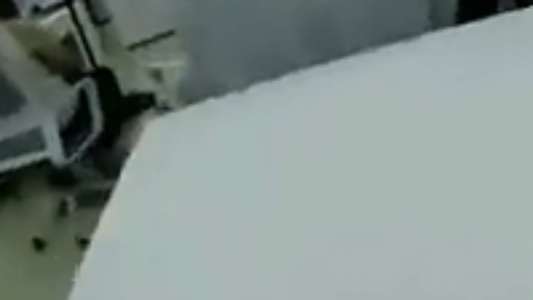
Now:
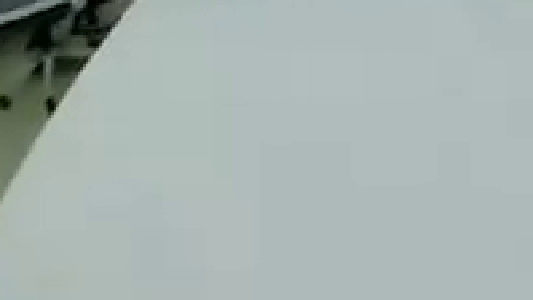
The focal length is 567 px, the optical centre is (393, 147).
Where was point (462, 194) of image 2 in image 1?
[472, 277]
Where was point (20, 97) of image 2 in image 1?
[52, 238]
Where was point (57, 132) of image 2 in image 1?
[93, 268]
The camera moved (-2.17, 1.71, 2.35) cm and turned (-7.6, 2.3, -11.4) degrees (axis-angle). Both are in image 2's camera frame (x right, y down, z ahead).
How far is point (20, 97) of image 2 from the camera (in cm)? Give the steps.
In image 1: (52, 238)
Lens distortion: too large to triangulate
Depth: about 228.9 cm
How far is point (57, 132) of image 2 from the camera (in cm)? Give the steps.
In image 1: (93, 268)
Lens distortion: too large to triangulate
Depth: about 50.6 cm
